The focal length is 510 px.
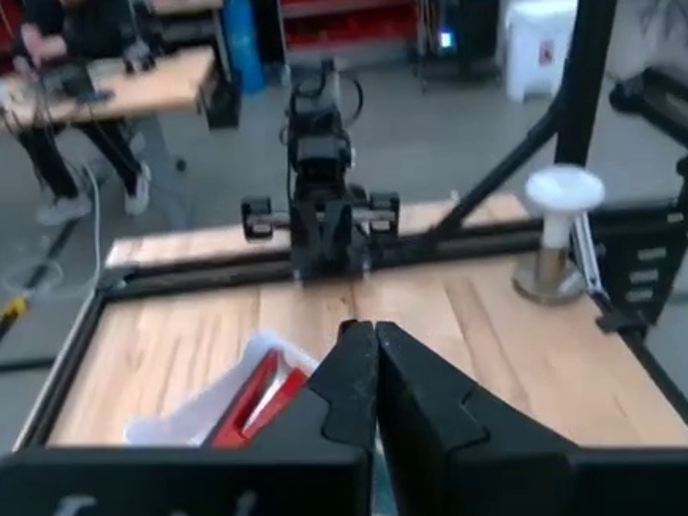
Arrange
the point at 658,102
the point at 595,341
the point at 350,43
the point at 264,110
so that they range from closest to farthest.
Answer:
the point at 595,341, the point at 658,102, the point at 264,110, the point at 350,43

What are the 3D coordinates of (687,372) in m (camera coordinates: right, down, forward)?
(1.120, 0.375, 1.687)

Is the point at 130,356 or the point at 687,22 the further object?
the point at 687,22

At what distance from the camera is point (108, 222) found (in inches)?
110.17

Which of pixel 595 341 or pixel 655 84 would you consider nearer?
pixel 595 341

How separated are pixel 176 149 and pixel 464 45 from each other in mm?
2421

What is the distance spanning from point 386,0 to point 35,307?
3712 millimetres

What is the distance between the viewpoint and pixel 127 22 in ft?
7.64

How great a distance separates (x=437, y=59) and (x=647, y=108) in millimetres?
3827

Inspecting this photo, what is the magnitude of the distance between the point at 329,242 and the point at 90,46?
2313mm

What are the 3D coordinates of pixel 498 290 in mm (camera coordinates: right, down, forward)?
(229, 48, 767)

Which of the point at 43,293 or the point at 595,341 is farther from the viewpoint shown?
the point at 43,293

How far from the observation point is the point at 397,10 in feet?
14.96

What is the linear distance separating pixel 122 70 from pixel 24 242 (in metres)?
1.12

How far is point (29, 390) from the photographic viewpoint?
1.82 metres

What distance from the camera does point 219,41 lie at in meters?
4.32

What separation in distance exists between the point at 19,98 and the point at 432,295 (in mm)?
2049

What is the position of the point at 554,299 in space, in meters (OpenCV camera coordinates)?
(0.294, 0.059, 0.724)

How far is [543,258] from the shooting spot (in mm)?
735

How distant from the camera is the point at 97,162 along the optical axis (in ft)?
10.20

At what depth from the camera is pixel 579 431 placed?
1.850 ft

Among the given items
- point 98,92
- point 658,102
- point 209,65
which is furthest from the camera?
point 209,65

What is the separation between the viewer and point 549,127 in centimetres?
70.8
